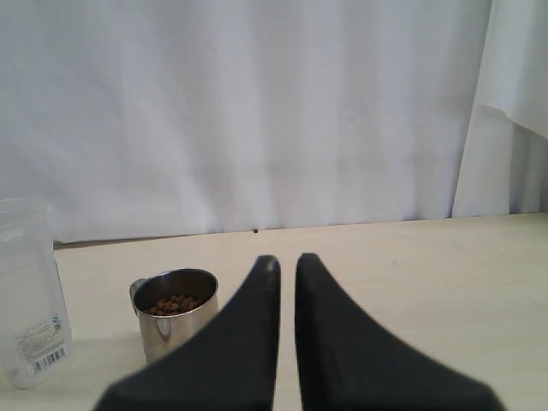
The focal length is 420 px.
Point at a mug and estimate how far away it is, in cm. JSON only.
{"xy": [164, 333], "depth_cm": 38.8}
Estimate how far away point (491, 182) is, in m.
0.74
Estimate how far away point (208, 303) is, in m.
0.40
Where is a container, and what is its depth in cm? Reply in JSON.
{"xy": [35, 327], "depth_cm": 40.0}
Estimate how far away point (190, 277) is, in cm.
45.8
